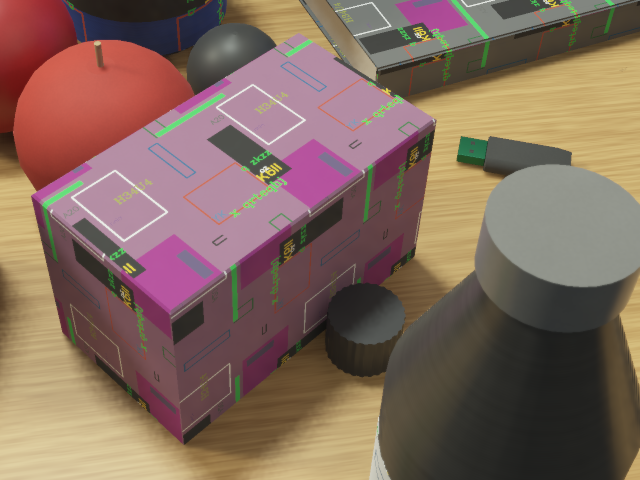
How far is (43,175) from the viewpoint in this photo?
397mm

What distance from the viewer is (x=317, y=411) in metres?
0.38

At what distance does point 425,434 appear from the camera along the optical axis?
0.22 metres

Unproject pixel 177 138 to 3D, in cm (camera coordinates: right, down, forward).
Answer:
(-4.8, -3.4, 36.2)

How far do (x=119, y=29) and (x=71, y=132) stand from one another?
11.3 centimetres

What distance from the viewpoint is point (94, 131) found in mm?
386

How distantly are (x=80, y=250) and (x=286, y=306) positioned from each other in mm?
73

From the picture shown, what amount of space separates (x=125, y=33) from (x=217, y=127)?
5.60 inches

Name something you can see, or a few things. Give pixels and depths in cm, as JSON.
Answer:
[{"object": "box", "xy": [234, 228], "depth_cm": 33.6}, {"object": "cap", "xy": [363, 328], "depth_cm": 38.0}]

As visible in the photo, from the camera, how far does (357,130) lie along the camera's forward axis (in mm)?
368

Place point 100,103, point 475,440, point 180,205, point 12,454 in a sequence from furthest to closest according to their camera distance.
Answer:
1. point 100,103
2. point 12,454
3. point 180,205
4. point 475,440

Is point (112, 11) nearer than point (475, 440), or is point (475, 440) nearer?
point (475, 440)

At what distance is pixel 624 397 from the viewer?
0.709ft

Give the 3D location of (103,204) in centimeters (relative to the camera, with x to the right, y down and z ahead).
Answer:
(-6.8, -1.1, 34.0)

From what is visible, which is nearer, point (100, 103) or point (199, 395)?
point (199, 395)

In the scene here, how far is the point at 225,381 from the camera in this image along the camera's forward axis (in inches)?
14.33

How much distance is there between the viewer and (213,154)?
1.172ft

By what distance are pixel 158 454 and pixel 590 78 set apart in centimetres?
27.6
